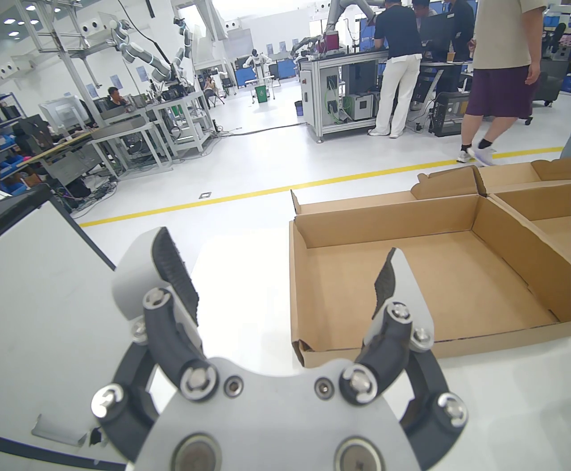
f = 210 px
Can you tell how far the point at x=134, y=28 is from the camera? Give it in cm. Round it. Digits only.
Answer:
279
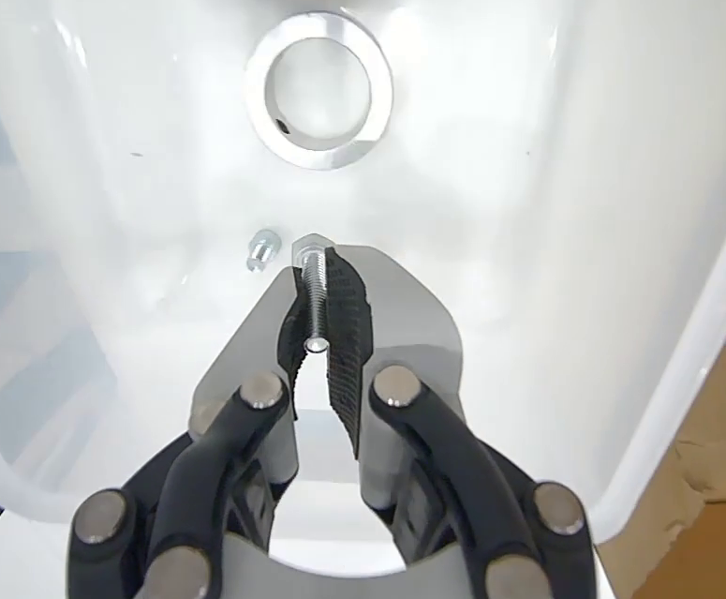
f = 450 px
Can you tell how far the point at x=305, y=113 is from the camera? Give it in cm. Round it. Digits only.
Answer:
16
